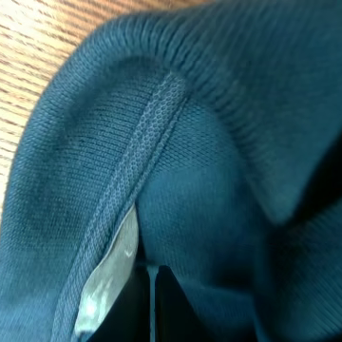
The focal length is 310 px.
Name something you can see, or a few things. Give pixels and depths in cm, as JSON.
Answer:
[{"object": "white label", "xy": [109, 276], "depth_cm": 9.5}]

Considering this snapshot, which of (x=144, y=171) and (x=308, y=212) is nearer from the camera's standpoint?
(x=308, y=212)

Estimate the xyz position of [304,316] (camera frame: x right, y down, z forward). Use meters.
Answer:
(0.031, 0.034, 0.072)

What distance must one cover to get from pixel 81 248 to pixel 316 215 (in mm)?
66

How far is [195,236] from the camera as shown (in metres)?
0.097

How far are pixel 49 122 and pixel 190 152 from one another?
1.47 inches

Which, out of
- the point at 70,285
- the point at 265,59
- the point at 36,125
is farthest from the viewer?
the point at 70,285

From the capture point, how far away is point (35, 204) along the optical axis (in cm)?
8.2

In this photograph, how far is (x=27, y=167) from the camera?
7.6 centimetres

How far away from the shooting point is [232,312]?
108 millimetres

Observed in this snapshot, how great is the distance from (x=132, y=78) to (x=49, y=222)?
4.7 cm

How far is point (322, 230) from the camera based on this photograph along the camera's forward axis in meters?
0.063

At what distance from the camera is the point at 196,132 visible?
0.083m

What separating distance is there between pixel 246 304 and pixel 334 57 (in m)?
0.083

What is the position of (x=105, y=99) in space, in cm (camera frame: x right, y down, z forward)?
(-1.6, -1.7, 7.2)

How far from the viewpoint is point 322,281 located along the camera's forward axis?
0.220 feet

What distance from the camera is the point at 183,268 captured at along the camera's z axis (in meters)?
0.101

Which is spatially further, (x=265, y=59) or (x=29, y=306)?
(x=29, y=306)
